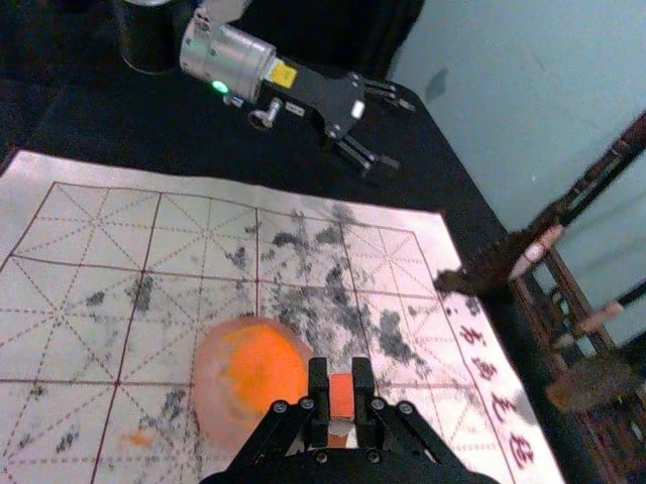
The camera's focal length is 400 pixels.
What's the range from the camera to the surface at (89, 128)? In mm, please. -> ~447 millimeters.
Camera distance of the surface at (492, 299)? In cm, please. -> ~44.8 centimeters.
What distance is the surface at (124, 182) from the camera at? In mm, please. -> ~405 millimeters.
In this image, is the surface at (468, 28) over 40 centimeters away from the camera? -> Yes.
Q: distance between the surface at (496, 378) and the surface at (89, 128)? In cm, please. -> ~50.5 centimeters.
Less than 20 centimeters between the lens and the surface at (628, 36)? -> No.
